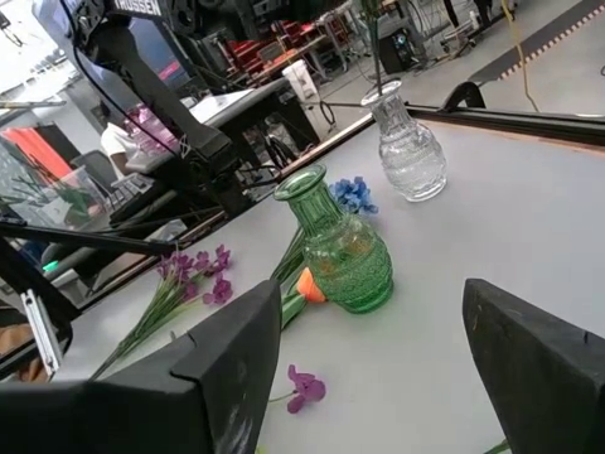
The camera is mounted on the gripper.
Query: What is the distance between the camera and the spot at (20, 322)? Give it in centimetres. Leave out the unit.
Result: 155
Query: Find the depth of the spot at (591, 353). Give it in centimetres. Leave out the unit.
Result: 6
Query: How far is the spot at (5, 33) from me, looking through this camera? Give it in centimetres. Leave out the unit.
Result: 383
